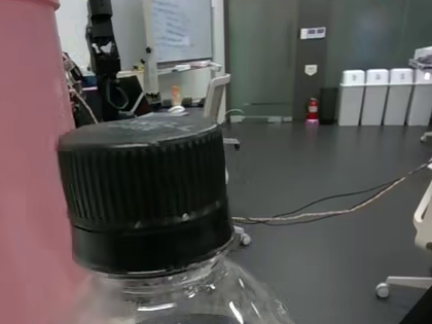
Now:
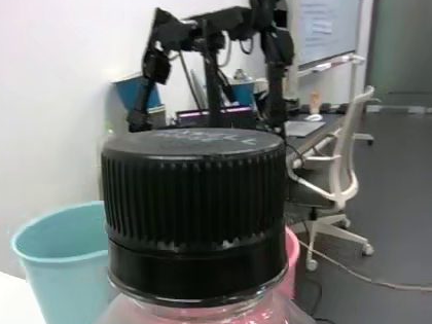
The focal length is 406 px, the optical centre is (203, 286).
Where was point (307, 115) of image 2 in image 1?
[169, 108]
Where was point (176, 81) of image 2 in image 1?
hidden
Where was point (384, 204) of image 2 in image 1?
[255, 198]
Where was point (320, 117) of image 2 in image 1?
[182, 109]
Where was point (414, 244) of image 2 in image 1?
[287, 231]
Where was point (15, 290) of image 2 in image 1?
out of view
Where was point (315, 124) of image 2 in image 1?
[177, 114]
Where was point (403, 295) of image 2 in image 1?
[283, 278]
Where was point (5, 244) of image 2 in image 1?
out of view
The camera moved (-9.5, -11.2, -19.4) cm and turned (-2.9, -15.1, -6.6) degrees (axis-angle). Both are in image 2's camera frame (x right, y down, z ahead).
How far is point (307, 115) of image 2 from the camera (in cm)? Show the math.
Same point in image 1: (169, 108)
Lens distortion: small
Corrected for the turn = (169, 108) rotated by (2.9, 15.1, 6.6) degrees = (300, 82)
Shift in y = 82 − 115 = -33 px
Pixels from centre = 82 − 286 = -204 px
Depth = (focal length × move down − pixels from centre × move ahead) / shift = (406 × (-11.2) − (-204) × (-19.4)) / (-33) = (-4547.2 − 3957.6) / (-33) = -8504.8 / (-33) = 257.7 cm
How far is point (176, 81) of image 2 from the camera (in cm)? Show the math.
Same point in image 1: hidden, so can't triangulate
Depth by eye ≈ 225.7 cm
